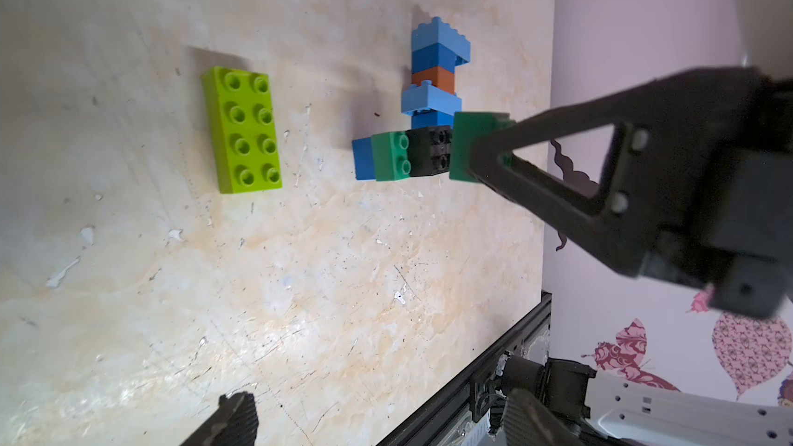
**How wide is the lime brick at pixel (235, 89), for grasping purposes? Round it.**
roughly 4 centimeters

**The lime brick at pixel (235, 89) or the small dark green square brick at pixel (390, 144), farther from camera?**
the small dark green square brick

**Can the hand, opened 5 centimeters, get around the small dark green square brick at pixel (390, 144)?**
yes

